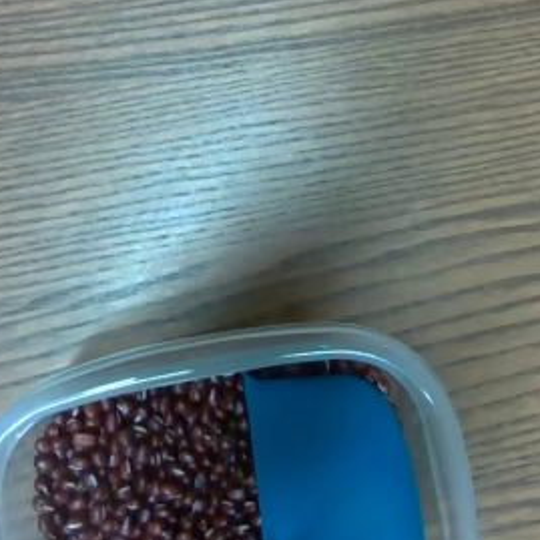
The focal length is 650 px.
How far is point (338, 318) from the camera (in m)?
0.276
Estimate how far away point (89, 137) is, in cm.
27.0
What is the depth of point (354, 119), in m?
0.275
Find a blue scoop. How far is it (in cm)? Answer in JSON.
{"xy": [338, 490], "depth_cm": 19.3}
